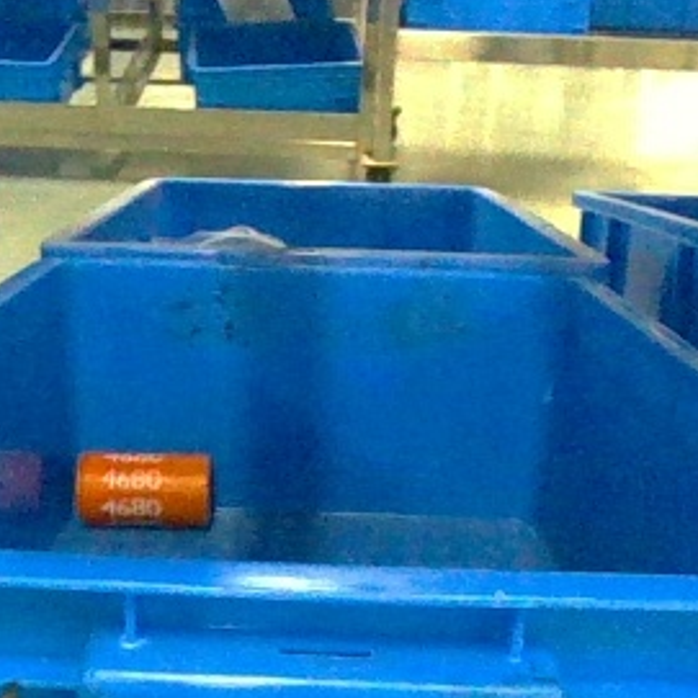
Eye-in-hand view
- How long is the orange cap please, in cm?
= 8.0
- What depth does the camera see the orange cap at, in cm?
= 61.0
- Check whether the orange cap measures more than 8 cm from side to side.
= No
